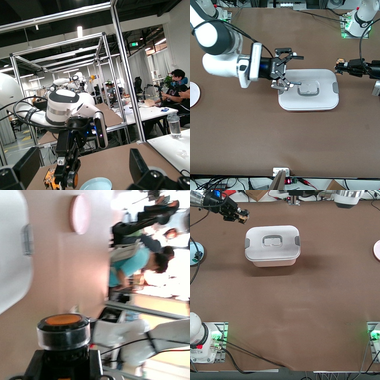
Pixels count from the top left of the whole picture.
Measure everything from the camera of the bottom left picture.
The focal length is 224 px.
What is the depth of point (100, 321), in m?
1.105
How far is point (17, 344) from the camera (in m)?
0.752
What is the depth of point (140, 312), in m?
1.790
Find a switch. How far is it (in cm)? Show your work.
Location: (63, 339)
Endpoints: (37, 335), (89, 329)
Size in the image = √((89 − 37)² + (335 − 329)²) = 52 px
Actual size ≈ 3.2 cm
Depth = focal length × actual size / size in the image = 224 × 3.2 / 52 = 13.8 cm
